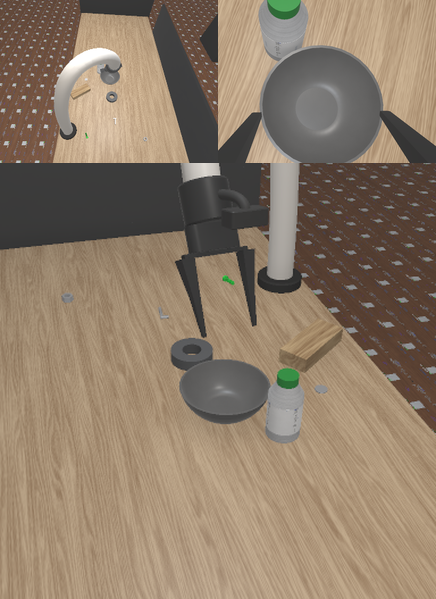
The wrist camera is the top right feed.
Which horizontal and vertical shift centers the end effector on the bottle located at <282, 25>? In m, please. left by 0.032 m and up by 0.054 m
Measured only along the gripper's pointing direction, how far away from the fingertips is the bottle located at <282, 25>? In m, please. 0.076 m
